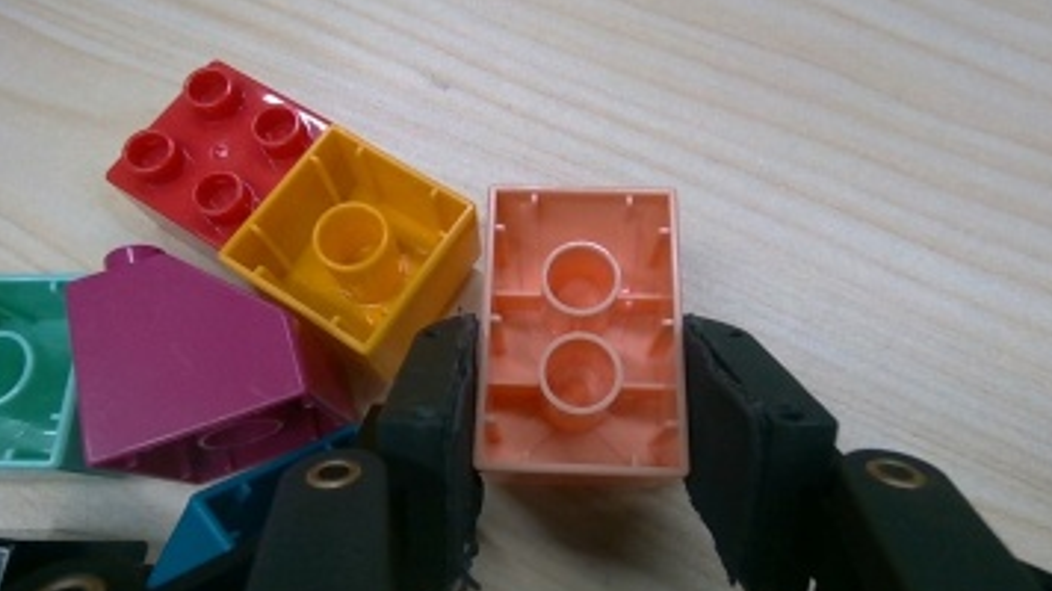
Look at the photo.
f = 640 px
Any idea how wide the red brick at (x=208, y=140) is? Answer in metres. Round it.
0.03

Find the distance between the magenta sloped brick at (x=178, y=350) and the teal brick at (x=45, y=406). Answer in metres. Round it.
0.03

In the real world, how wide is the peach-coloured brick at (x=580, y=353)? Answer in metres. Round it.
0.03

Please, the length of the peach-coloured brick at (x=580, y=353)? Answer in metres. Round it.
0.04

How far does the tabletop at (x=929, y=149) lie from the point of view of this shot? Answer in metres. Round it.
0.14

